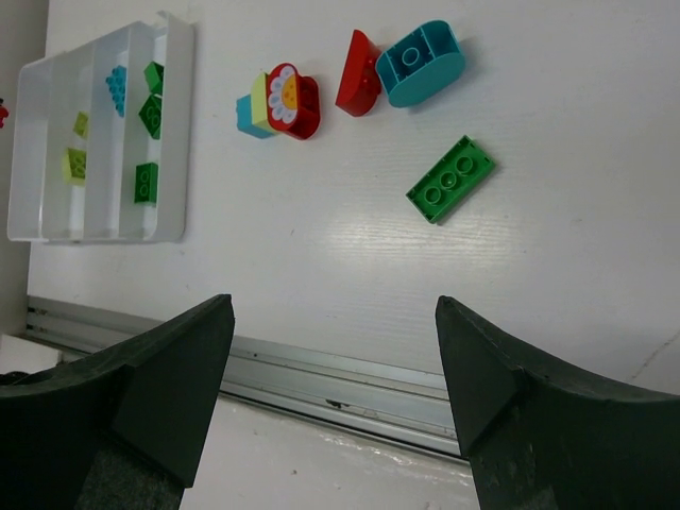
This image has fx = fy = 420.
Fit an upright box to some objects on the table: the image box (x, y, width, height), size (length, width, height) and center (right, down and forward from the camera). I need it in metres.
- red toy block: [336, 30, 45, 87]; [0.063, 0.024, 0.032]; [0.023, -0.148, 0.347] m
- red toy block: [267, 63, 54, 77]; [0.063, 0.040, 0.033]; [-0.041, -0.139, 0.386] m

